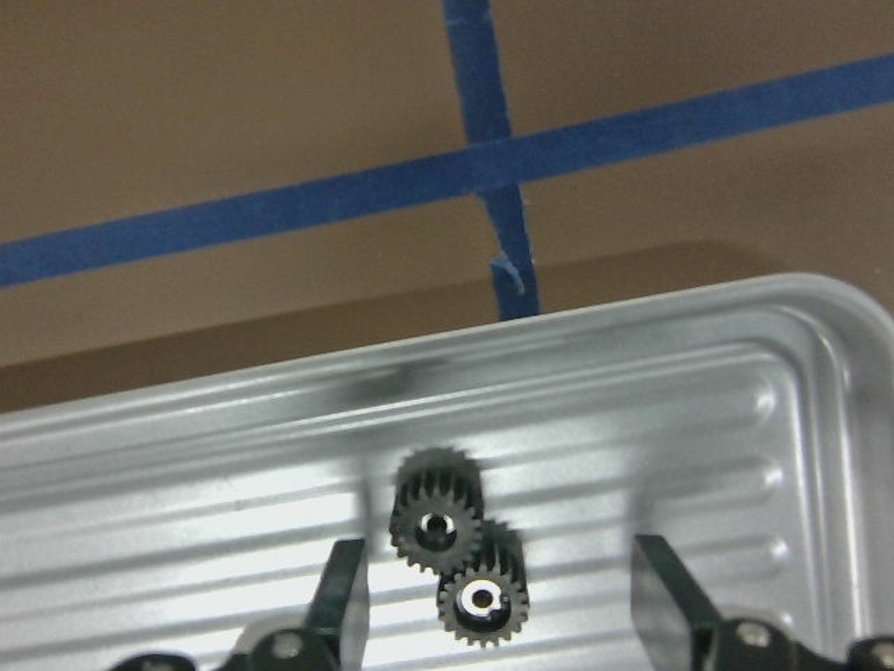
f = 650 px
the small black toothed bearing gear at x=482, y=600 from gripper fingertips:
0.010 m
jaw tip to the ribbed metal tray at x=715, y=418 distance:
0.064 m
